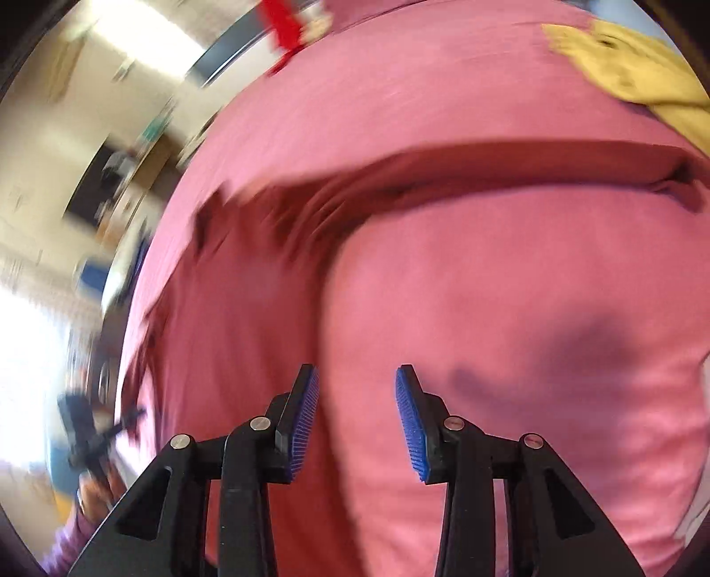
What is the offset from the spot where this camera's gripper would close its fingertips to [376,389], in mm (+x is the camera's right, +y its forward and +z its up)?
(16, 56, -27)

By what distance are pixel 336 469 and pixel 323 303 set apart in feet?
0.454

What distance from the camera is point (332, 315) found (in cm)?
22.8

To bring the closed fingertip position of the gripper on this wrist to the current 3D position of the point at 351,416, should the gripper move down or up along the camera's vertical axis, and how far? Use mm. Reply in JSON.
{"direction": "down", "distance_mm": 50}

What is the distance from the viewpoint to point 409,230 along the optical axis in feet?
0.709

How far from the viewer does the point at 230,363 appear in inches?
10.35

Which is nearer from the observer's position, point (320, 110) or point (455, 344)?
point (455, 344)

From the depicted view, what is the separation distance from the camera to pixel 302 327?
236 millimetres

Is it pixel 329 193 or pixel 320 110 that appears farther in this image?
pixel 320 110

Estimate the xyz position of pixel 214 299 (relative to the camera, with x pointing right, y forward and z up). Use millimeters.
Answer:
(-176, 320, -1)

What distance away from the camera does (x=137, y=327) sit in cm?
59.1

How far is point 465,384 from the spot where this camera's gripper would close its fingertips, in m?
0.076

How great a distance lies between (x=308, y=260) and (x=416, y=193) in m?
0.117

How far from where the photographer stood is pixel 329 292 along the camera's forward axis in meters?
0.237

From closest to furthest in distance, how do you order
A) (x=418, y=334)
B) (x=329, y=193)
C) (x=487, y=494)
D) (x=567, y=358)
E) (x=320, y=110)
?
1. (x=487, y=494)
2. (x=567, y=358)
3. (x=418, y=334)
4. (x=329, y=193)
5. (x=320, y=110)

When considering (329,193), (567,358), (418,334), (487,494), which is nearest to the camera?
(487,494)

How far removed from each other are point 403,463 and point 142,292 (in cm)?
85.5

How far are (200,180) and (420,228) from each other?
0.766 meters

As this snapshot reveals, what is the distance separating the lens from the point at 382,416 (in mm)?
175

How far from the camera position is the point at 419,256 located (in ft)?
0.666

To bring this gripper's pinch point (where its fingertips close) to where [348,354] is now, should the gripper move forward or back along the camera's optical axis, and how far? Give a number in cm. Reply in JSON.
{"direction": "forward", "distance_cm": 7.7}

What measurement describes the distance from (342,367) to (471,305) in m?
0.105

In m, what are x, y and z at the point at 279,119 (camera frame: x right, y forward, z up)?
(-0.165, 0.511, 0.407)

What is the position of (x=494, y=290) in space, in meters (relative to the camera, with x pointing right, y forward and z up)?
(0.094, 0.164, 0.006)

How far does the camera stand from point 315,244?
259 mm

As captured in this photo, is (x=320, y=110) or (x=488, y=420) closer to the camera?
(x=488, y=420)

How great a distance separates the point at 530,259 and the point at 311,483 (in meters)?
0.233
